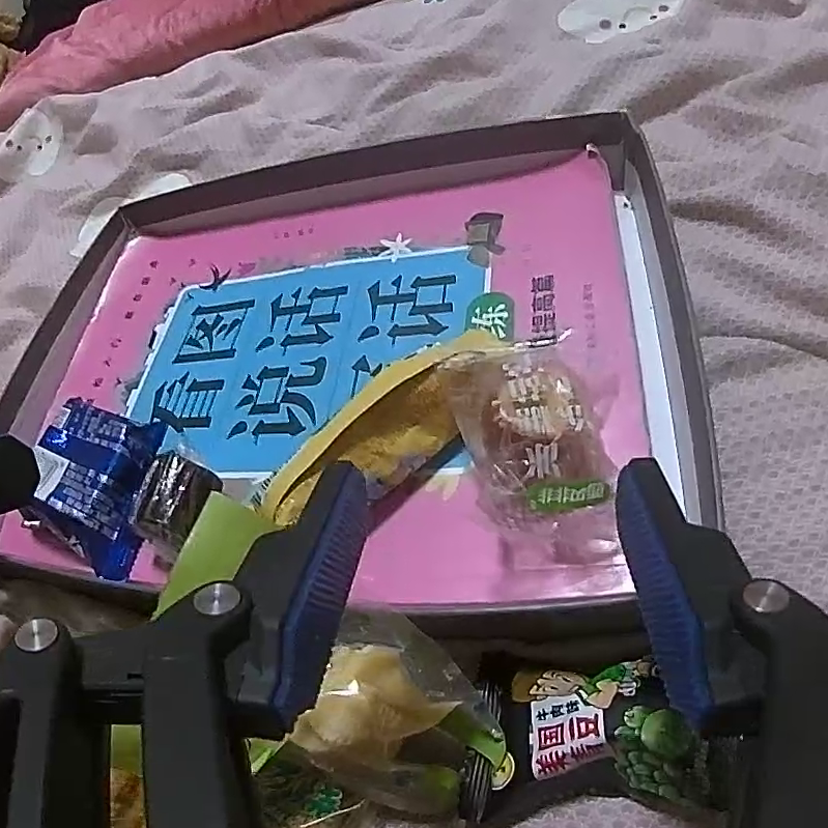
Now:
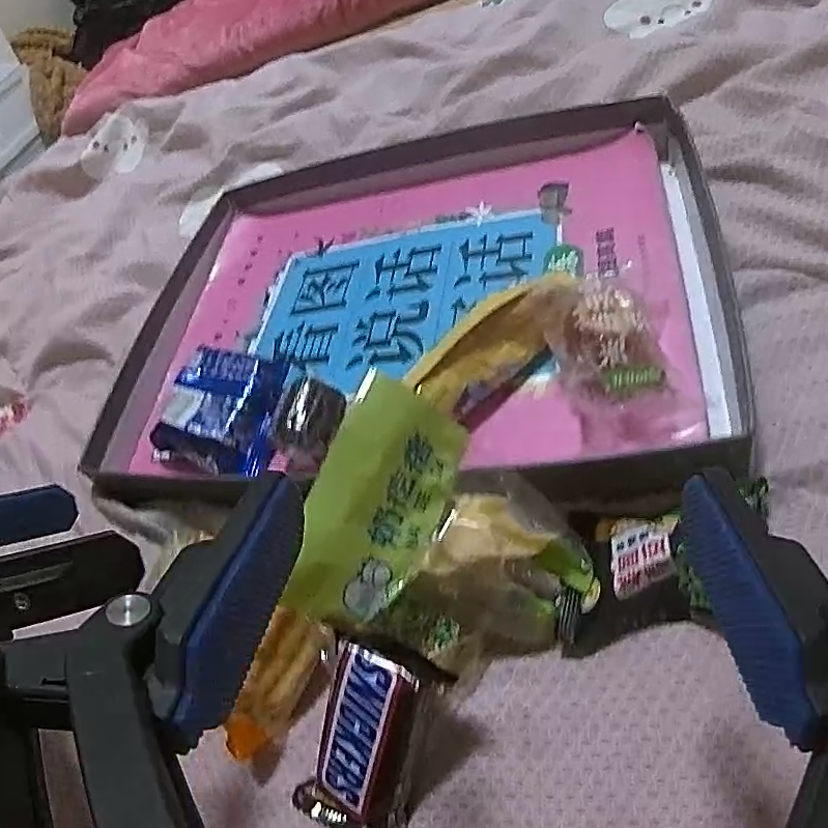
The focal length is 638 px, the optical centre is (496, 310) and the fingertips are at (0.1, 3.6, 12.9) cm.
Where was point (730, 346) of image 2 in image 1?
[691, 432]
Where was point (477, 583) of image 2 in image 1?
[354, 763]
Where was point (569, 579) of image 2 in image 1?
[476, 746]
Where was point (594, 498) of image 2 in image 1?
[512, 640]
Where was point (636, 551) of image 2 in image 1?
[562, 727]
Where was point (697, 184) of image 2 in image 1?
[658, 221]
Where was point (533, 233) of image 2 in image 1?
[456, 276]
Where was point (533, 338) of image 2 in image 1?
[443, 423]
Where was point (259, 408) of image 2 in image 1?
[126, 484]
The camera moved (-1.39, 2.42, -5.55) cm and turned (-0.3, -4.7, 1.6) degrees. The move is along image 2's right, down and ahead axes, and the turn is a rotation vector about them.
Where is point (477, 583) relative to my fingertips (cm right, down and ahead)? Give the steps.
In image 1: (354, 763)
Lens distortion: too large to triangulate
Depth by eye ≈ 17.5 cm
Right of the camera ≈ -0.6 cm
Down from the camera ≈ 8.0 cm
Offset = (right, down, depth) - fingertips = (-0.6, 8.0, 17.5) - (0.1, 3.6, 12.9) = (-0.7, 4.4, 4.6) cm
Between the fingers? no
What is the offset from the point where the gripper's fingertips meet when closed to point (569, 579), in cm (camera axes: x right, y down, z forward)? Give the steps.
In image 1: (476, 746)
Lens distortion: too large to triangulate
Depth by eye ≈ 19.2 cm
Right of the camera ≈ 2.4 cm
Down from the camera ≈ 8.7 cm
Offset = (right, down, depth) - fingertips = (2.4, 8.7, 19.2) - (0.1, 3.6, 12.9) = (2.3, 5.1, 6.3) cm
Between the fingers? no
